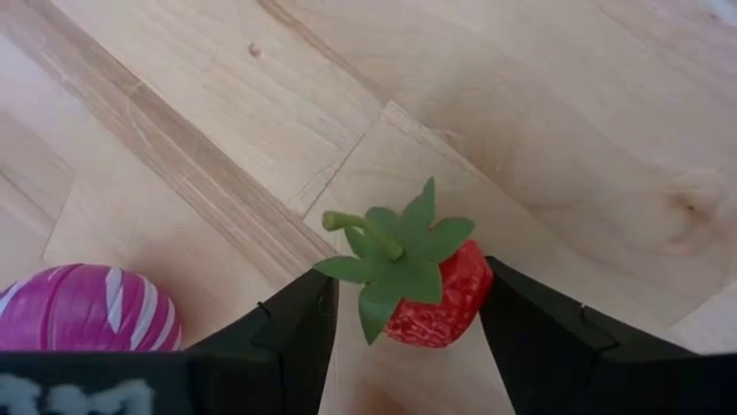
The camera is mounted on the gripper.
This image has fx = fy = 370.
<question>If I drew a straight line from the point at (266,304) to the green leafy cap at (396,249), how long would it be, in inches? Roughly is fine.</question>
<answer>About 1 inch</answer>
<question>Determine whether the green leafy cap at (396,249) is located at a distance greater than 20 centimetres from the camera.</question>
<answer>No</answer>
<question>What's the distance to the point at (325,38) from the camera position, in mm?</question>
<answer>About 102 millimetres</answer>
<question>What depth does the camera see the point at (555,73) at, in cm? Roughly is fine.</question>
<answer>About 9 centimetres</answer>
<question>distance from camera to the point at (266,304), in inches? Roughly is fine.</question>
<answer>About 3 inches</answer>
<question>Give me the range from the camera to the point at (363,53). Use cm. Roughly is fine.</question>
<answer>About 10 centimetres</answer>
